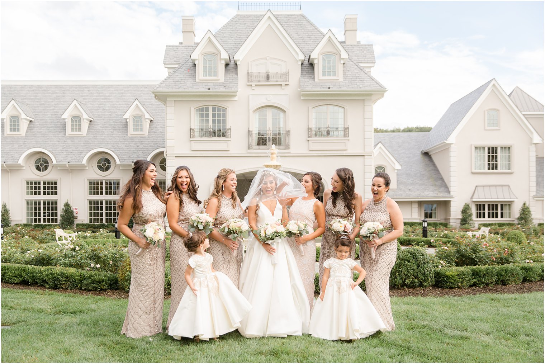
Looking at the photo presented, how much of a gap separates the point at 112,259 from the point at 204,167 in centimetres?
962

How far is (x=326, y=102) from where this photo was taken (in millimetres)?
18766

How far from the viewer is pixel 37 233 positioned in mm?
16516

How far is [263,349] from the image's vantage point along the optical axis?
4844 millimetres

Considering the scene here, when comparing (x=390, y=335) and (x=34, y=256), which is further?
(x=34, y=256)

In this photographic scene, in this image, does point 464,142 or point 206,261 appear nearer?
point 206,261

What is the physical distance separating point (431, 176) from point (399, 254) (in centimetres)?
1701

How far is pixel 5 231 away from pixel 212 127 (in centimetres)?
1094

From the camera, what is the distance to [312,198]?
5992 mm

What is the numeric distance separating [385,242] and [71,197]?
72.4 feet

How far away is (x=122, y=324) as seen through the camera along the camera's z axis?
6098mm

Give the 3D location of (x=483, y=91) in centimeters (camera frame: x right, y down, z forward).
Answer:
(1227, -523, 2266)

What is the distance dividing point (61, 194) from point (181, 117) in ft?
32.9

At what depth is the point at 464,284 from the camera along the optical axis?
346 inches

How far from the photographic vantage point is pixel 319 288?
841cm

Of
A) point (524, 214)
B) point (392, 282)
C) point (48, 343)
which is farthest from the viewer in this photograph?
point (524, 214)

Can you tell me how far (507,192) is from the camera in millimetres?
22625

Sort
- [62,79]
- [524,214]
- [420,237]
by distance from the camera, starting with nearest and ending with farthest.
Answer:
[420,237] < [524,214] < [62,79]

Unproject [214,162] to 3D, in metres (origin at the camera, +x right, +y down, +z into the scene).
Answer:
(-2.79, -0.93, 18.75)

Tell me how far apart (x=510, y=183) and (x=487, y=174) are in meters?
1.40

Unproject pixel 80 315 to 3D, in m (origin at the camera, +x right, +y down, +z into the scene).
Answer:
(-3.21, 2.24, 6.54)

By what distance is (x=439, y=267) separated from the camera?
360 inches

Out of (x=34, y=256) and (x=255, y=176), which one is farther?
(x=34, y=256)
